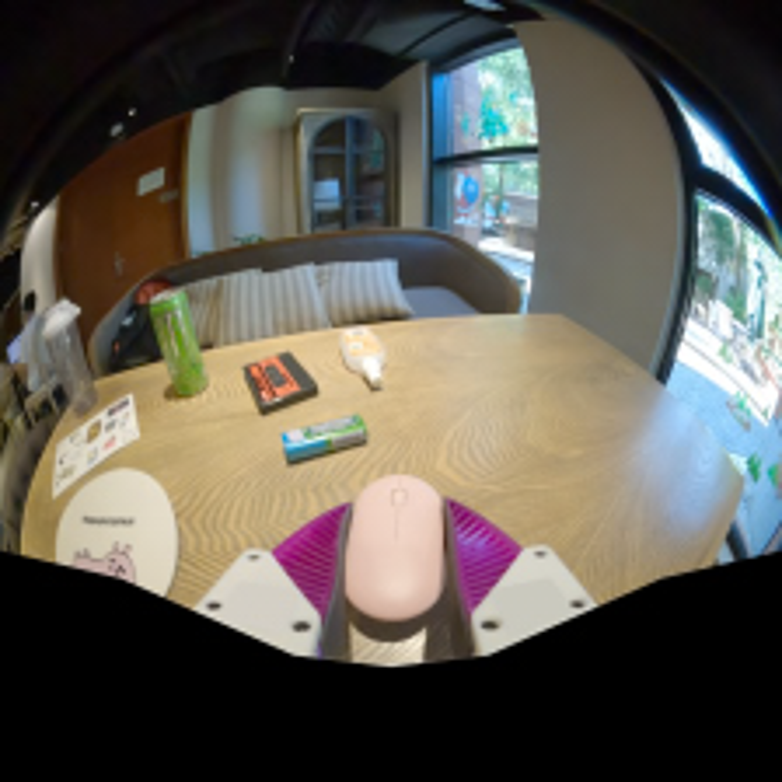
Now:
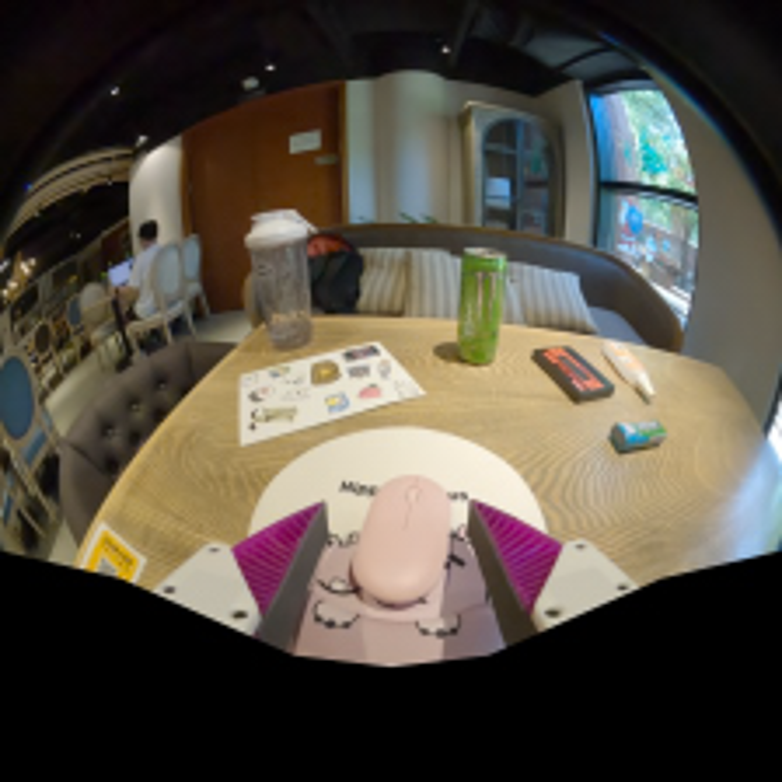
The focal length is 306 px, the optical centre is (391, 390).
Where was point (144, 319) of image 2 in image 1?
[35, 393]
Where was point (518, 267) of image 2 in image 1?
[328, 267]
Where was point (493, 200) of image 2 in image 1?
[322, 204]
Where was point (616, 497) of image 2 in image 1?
[262, 519]
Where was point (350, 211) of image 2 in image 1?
[190, 243]
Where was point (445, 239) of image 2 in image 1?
[258, 257]
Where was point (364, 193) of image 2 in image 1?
[202, 223]
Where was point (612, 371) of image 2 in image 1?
[340, 364]
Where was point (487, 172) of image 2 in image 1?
[314, 177]
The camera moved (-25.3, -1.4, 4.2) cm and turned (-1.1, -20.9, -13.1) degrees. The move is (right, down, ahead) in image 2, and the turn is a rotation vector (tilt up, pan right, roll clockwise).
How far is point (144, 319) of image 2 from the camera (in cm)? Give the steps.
Match in image 1: (35, 393)
Lens distortion: too large to triangulate
Depth by eye ≈ 173.1 cm
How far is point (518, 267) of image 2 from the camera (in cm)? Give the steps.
Match in image 1: (328, 267)
Lens distortion: too large to triangulate
Depth by eye ≈ 118.9 cm
